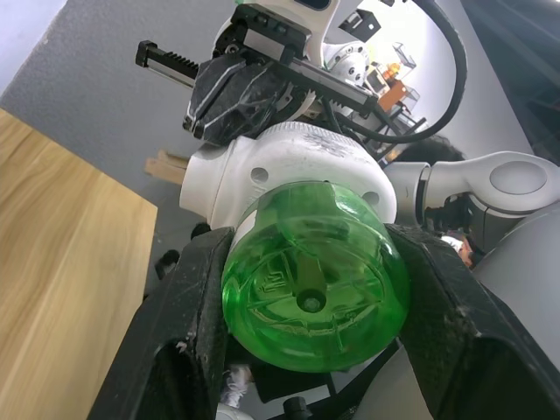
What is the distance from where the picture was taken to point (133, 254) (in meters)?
0.460

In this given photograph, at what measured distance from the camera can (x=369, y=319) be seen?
3.13 inches

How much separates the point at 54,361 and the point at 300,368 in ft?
0.986

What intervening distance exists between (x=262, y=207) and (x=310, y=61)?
95mm

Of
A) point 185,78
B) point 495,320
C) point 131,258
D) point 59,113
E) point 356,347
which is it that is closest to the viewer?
point 495,320

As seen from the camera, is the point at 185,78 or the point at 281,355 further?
the point at 185,78

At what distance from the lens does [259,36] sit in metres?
0.144

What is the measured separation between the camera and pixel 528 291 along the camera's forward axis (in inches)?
8.66

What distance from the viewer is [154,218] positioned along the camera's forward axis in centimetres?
55.3

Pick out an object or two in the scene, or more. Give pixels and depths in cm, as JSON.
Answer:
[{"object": "green translucent bottle", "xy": [315, 280], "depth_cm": 7.7}]

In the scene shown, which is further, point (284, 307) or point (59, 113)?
point (59, 113)

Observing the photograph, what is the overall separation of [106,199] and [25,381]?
27.4cm

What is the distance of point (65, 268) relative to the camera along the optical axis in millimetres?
365

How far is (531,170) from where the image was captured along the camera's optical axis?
10.21 inches

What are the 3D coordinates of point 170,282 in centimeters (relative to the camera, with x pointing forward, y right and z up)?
(6.9, -2.1, -1.5)

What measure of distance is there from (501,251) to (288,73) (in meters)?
0.208

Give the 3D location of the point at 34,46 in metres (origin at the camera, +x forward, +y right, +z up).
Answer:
(0.595, -0.416, 0.272)

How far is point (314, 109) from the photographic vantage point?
0.612ft
